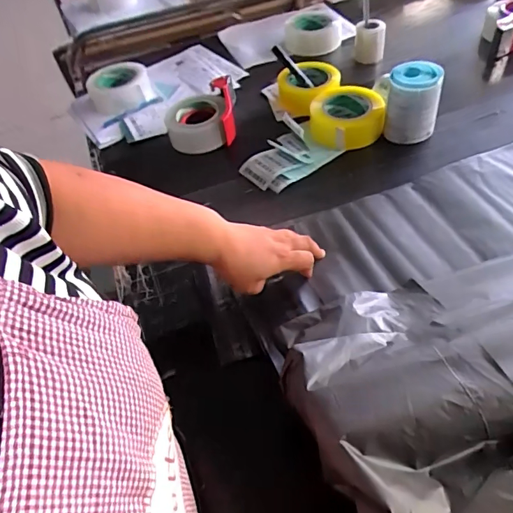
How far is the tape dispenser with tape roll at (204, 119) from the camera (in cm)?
85.1
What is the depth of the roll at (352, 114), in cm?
80.8
